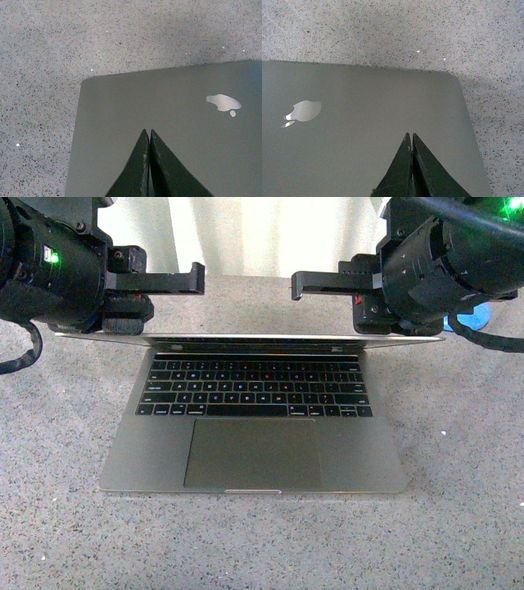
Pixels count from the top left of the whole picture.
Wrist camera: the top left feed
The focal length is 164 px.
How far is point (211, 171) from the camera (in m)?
0.20
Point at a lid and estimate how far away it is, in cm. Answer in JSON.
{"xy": [172, 135], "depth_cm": 21.8}
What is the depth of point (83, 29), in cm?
26.9
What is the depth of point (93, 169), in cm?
20.1
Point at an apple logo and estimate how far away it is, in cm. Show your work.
Location: (223, 103)
Endpoints: (207, 96), (237, 109)
Apparent span = √((237 − 207)² + (109 − 96)²) = 33 px
Real span ≈ 4.7 cm
Depth = focal length × real span ÷ apparent span = 164 × 4.7 ÷ 33 = 23.4 cm
